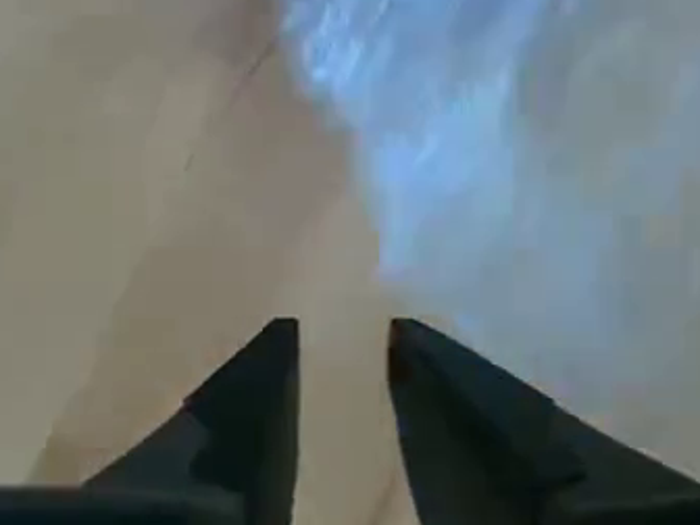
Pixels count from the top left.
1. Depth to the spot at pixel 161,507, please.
~1.4 inches
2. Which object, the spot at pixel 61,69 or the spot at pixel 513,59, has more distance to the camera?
The spot at pixel 513,59
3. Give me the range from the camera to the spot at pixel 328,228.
~7.5 inches
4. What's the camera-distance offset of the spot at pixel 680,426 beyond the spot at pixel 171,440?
~6.0 inches
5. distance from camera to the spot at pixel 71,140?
~6.7 inches
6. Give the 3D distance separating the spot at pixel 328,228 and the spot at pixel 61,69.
~3.3 inches
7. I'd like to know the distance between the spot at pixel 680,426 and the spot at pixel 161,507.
~8.5 inches
